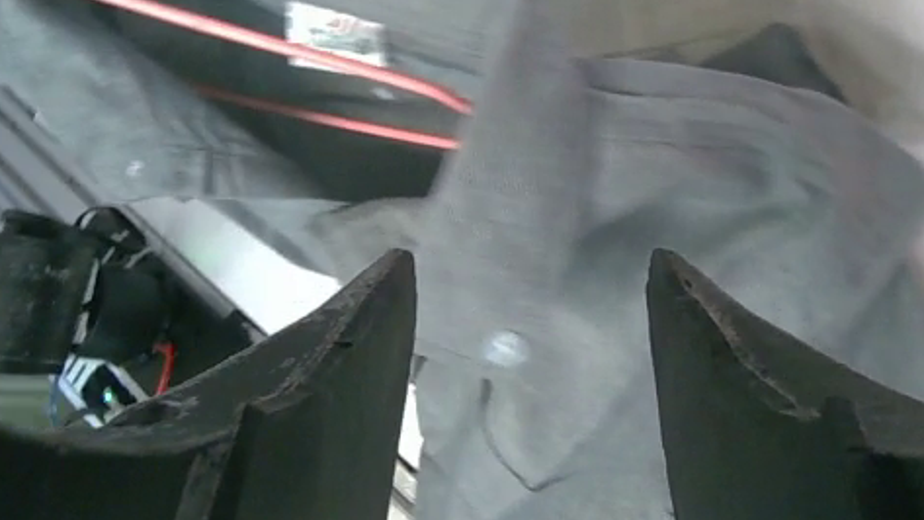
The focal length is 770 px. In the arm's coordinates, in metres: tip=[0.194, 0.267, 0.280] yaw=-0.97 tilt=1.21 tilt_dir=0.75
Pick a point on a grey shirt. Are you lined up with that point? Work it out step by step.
Grey shirt: at (690, 196)
Spot straight below the gripper: (719, 351)
Offset right in the picture ≈ 0.019 m, after correcting for the viewing angle (in raw pixels, the point is left of the landing spot)
Offset up in the picture ≈ 0.034 m
Picture right, in the arm's axes = (cos(yaw), sin(yaw)) = (cos(-0.97), sin(-0.97)) = (0.565, -0.825)
Picture up, in the arm's axes = (-sin(yaw), cos(yaw)) = (0.825, 0.565)
Move = offset right × picture right + offset up × picture up = 0.019 × (0.565, -0.825) + 0.034 × (0.825, 0.565) = (0.039, 0.004) m
Target = tip + move = (0.194, 0.267) + (0.039, 0.004) = (0.233, 0.271) m
Distance to move = √(0.039² + 0.004²) = 0.039 m
Lined up (within 0.02 m)? 0.039 ≥ 0.02, so no
